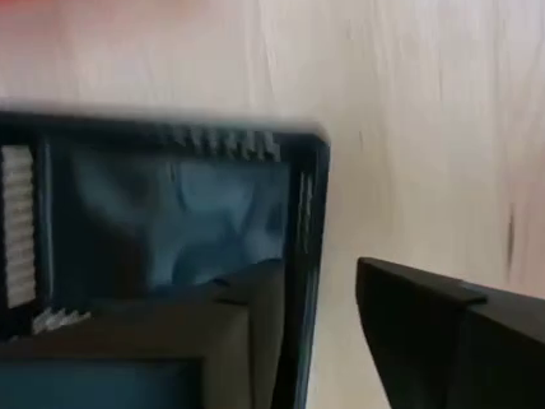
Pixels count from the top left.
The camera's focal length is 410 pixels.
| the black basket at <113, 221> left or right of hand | left |
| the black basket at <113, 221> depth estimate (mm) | 190 |
